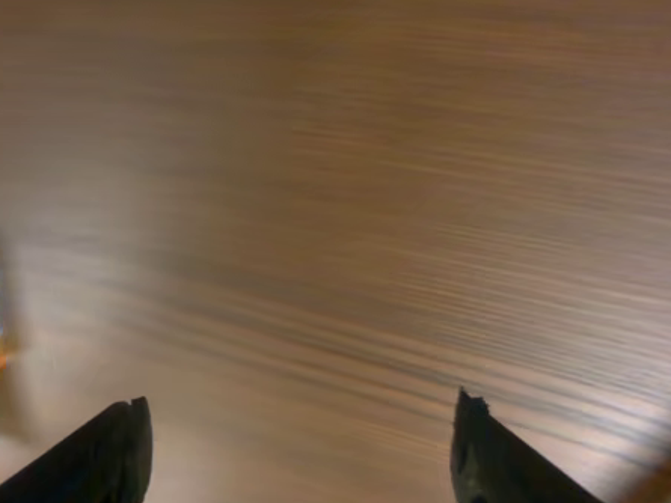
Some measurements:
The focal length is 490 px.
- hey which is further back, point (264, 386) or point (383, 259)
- Point (264, 386)
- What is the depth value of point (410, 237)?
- 182 mm
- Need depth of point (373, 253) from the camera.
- 188 mm
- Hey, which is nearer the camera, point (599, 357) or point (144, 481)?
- Point (144, 481)
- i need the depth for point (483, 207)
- 171 mm
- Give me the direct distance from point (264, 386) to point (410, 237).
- 104 mm
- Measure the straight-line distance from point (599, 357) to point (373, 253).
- 87 mm
